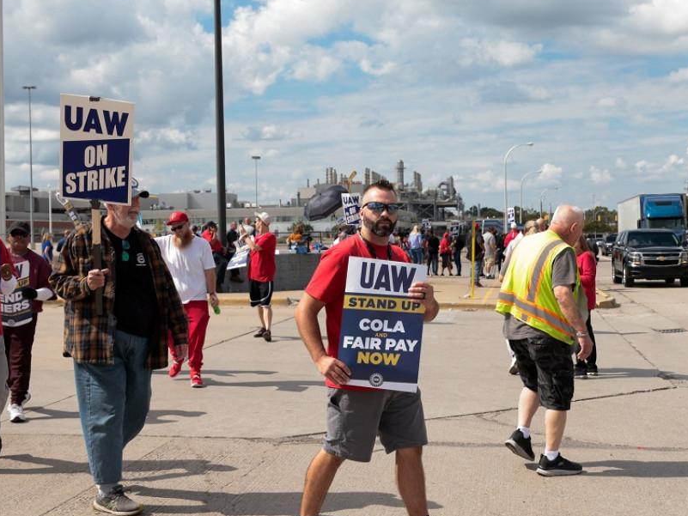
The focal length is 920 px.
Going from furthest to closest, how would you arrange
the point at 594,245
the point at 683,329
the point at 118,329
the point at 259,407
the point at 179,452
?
1. the point at 594,245
2. the point at 683,329
3. the point at 259,407
4. the point at 179,452
5. the point at 118,329

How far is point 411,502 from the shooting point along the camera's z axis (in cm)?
468

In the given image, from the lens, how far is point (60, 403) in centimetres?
893

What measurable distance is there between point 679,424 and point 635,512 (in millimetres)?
2799

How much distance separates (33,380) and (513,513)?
21.4ft

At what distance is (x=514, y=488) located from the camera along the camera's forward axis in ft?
19.8

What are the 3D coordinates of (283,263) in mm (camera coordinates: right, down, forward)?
(-1638, 138, 25083)

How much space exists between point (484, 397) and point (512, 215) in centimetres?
1795

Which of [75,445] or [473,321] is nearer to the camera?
[75,445]

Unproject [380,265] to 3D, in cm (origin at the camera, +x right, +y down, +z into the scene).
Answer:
(18, 4, 454)

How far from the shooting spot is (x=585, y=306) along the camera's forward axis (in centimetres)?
901

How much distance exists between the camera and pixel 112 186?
19.1 feet

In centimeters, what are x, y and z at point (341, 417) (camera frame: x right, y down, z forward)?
(-1, 78, 454)

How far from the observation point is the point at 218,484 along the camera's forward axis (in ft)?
19.8

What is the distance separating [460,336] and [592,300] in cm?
501

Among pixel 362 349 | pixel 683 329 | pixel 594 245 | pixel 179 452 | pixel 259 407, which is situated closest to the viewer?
pixel 362 349

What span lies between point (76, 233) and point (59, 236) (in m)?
41.9

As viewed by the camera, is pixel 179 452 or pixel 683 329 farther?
pixel 683 329

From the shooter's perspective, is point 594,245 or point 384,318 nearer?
point 384,318

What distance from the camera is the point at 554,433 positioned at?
628cm

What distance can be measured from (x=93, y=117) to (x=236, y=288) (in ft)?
60.6

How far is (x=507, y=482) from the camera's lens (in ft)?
20.2

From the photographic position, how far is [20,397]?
8046mm
